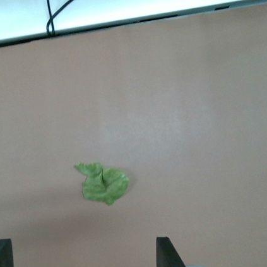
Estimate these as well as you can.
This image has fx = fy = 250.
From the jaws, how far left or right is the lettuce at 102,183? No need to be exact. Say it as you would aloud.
Right two centimetres

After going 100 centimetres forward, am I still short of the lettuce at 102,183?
No

